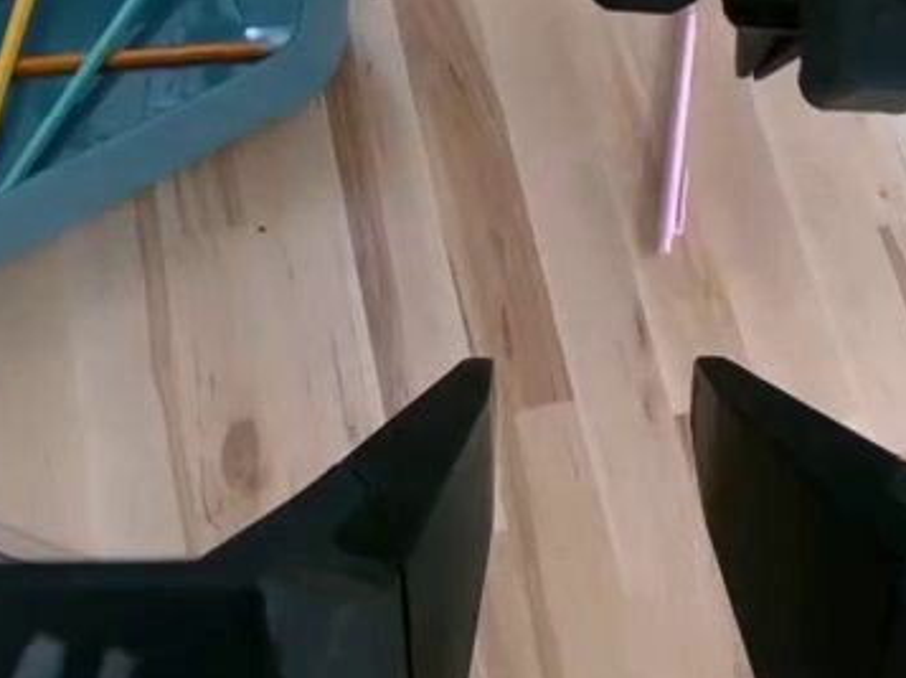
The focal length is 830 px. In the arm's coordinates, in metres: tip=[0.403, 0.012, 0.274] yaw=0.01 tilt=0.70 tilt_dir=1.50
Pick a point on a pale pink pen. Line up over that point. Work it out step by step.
Pale pink pen: at (676, 171)
Where the gripper would land: (506, 494)
Offset right in the image ≈ 0.087 m
Offset up in the image ≈ 0.162 m
Image right, in the arm's axes = (cos(yaw), sin(yaw)) = (cos(0.01), sin(0.01)) = (1.000, 0.010)
Image up, in the arm's axes = (-sin(yaw), cos(yaw)) = (-0.010, 1.000)
Move = offset right × image right + offset up × image up = 0.087 × (1.000, 0.010) + 0.162 × (-0.010, 1.000) = (0.085, 0.163) m
Goal = tip + move = (0.403, 0.012) + (0.085, 0.163) = (0.488, 0.175) m
Length of the move = √(0.085² + 0.163²) = 0.184 m
Lined up to begin with (within 0.02 m)? 0.184 ≥ 0.02, so no
